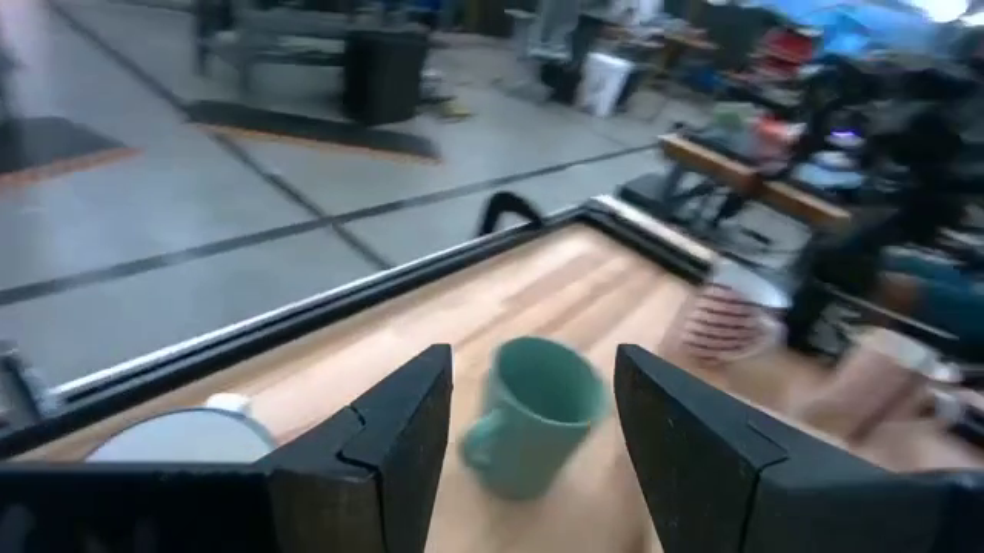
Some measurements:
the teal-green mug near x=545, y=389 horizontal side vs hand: right
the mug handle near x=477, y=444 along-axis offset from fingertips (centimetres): 17.0
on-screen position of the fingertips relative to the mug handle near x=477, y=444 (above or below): above
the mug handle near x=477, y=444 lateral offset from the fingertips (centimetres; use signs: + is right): -2.2
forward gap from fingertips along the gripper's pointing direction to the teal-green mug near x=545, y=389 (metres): 0.255
